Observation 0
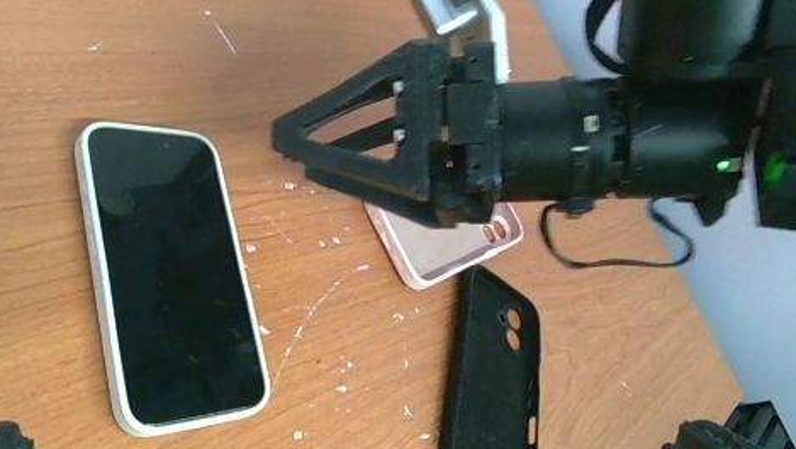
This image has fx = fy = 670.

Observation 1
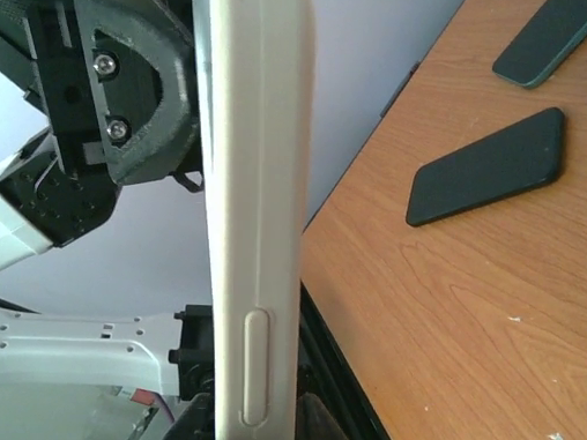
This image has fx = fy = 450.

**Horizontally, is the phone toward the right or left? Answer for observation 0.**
left

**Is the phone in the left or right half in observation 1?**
right

